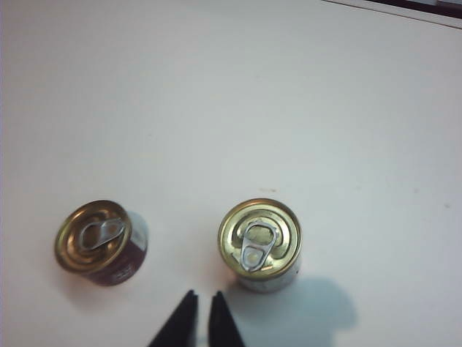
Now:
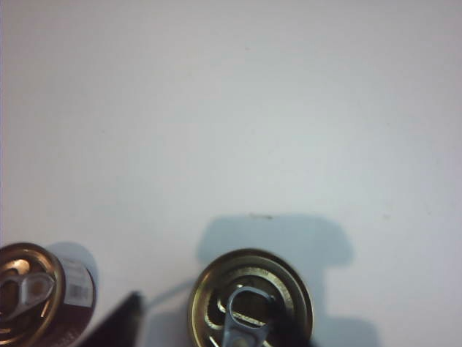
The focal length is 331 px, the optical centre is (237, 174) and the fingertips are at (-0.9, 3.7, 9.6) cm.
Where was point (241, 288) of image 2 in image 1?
[253, 223]
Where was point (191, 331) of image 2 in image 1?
[220, 248]
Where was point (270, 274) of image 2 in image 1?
[274, 214]
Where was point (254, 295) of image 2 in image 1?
[262, 227]
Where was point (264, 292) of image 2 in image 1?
[269, 225]
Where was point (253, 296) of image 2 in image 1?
[261, 228]
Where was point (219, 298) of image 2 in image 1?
[239, 229]
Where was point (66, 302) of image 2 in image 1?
[131, 239]
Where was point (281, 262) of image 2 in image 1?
[281, 207]
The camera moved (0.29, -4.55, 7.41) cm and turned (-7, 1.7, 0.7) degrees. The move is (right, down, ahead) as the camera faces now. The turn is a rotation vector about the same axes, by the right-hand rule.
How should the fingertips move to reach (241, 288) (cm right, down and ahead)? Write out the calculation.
Match in image 1: (253, 223)
Lens distortion: small
Corrected for the turn = (253, 223) rotated by (7, -1.7, -0.7) degrees = (243, 182)
Disparity in y = 182 - 288 = -106 px
Pixels from centre = 182 - 174 = 8 px
Depth = (focal length * move down - pixels from centre * move ahead) / disparity = (331 * (-4.55) - 8 * 7.41) / (-106) = (-1506.05 - 59.28) / (-106) = -1565.33 / (-106) = 14.8 cm
Right of the camera = (x - centre x) * depth / focal length = (241 - 237) * 14.8 / 331 = 0.2 cm
Down from the camera = (y - centre y) * depth / focal length = (288 - 174) * 14.8 / 331 = 5.1 cm
From the fingertips = (right, down, depth) - fingertips = (0.2, 5.1, 14.8) - (-0.9, 3.7, 9.6) = (1.1, 1.4, 5.2) cm
Between the fingers? no
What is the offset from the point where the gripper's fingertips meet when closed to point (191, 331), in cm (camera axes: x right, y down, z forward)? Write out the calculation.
Match in image 1: (220, 248)
Lens distortion: small
Corrected for the turn = (220, 248) rotated by (7, -1.7, -0.7) degrees = (211, 207)
Disparity in y = 207 - 331 = -124 px
Pixels from centre = 207 - 174 = 33 px
Depth = (focal length * move down - pixels from centre * move ahead) / disparity = (331 * (-4.55) - 33 * 7.41) / (-124) = (-1506.05 - 244.53) / (-124) = -1750.58 / (-124) = 14.1 cm
Right of the camera = (x - centre x) * depth / focal length = (191 - 237) * 14.1 / 331 = -2.0 cm
Down from the camera = (y - centre y) * depth / focal length = (331 - 174) * 14.1 / 331 = 6.7 cm
From the fingertips = (right, down, depth) - fingertips = (-2.0, 6.7, 14.1) - (-0.9, 3.7, 9.6) = (-1.1, 3.0, 4.5) cm
Between the fingers? no
